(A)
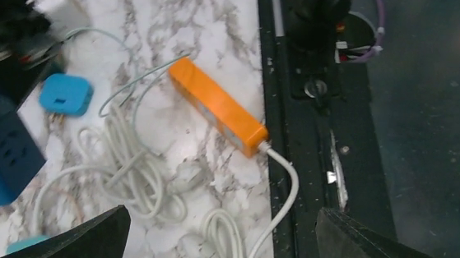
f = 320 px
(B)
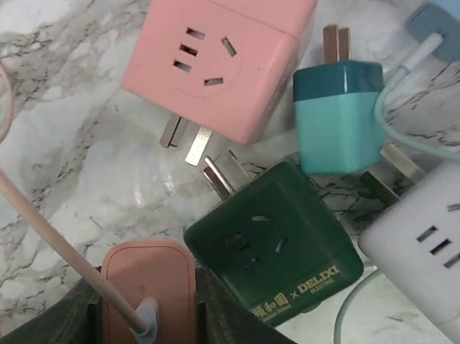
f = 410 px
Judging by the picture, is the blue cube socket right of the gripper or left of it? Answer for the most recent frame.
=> Right.
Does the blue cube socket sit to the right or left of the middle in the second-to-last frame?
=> Left.
